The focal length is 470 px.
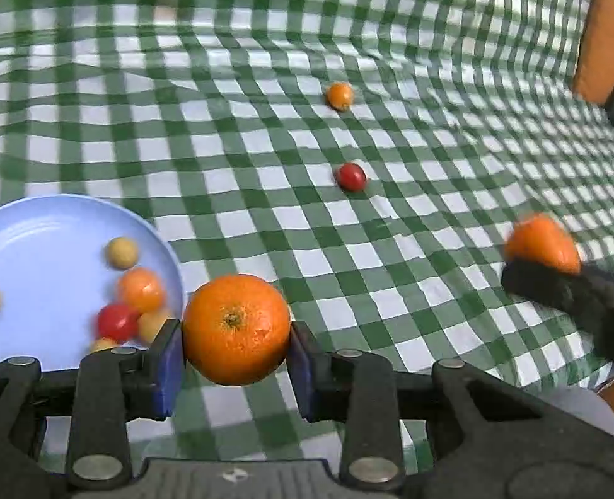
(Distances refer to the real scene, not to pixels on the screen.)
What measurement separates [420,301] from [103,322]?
299 millimetres

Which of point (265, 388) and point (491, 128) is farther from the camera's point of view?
point (491, 128)

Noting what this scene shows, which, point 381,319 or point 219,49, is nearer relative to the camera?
point 381,319

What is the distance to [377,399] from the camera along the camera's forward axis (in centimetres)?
8.6

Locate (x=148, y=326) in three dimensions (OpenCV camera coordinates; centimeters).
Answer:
(-11.5, 5.8, 32.7)

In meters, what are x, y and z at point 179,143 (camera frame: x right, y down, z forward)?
(-0.140, -0.118, 0.498)

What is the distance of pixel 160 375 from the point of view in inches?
3.90

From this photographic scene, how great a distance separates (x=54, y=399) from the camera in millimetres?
85

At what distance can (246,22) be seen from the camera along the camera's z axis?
68.0 centimetres

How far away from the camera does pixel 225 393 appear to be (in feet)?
1.108

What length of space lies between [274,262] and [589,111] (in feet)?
3.268

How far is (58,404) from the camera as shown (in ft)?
0.282

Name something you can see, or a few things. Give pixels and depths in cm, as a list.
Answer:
- light blue plate (25, 264): 33.4 cm
- green checked cloth (315, 18): 72.2 cm
- tangerine (236, 330): 13.2 cm
- small orange fruit (340, 95): 61.9 cm
- red cherry tomato (351, 177): 52.7 cm

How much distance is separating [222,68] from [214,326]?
0.551 meters

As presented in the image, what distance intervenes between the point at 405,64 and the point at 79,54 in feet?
1.716

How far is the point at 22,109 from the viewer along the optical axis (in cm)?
43.9

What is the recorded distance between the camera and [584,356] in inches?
19.28
